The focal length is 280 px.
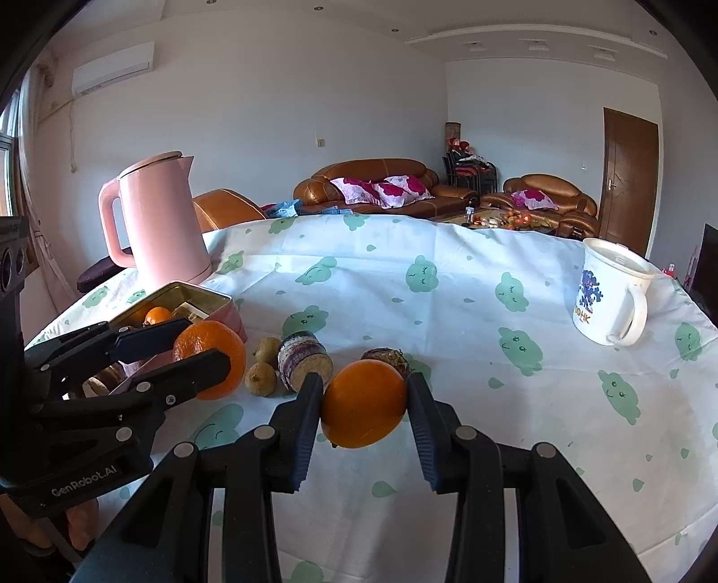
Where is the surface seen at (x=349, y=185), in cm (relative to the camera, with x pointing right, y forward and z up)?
(-12.1, 239.0, 115.2)

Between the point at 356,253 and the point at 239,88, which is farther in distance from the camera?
the point at 239,88

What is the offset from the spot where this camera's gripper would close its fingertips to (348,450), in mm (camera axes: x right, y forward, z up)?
(-10, 32, -55)

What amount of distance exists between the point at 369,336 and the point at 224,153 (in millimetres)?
2564

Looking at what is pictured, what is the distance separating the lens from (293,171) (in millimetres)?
2507

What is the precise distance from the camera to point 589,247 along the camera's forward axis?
21.0 cm

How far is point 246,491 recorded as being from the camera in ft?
0.17

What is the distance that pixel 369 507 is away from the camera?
127 mm

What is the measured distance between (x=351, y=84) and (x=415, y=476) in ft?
11.75

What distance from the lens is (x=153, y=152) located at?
1521 mm

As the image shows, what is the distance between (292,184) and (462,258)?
8.739 feet

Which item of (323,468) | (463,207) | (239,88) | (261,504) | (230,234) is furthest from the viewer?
(463,207)

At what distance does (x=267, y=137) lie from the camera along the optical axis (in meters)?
2.18

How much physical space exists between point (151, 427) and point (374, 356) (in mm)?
161

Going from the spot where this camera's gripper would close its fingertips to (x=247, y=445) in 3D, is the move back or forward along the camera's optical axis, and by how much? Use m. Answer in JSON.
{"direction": "back", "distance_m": 0.059}

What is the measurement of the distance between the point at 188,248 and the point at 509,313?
18.56 inches

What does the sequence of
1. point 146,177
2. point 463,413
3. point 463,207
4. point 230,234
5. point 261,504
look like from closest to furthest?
point 261,504 → point 463,413 → point 146,177 → point 230,234 → point 463,207

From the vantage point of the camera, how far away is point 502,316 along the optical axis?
27.7 cm

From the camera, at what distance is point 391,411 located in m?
0.10

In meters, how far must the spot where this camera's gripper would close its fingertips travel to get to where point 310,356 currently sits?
0.07

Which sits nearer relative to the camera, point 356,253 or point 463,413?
point 463,413

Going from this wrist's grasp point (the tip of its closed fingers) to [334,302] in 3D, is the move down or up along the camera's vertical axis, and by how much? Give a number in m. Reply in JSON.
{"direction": "up", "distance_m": 0.044}

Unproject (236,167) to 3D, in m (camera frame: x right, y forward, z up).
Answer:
(-1.164, 2.121, 1.312)

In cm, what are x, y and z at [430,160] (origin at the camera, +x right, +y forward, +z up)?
(105.3, 372.2, 229.5)

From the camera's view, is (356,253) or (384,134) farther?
(384,134)

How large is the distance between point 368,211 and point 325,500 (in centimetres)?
219.5

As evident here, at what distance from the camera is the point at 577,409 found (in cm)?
16.0
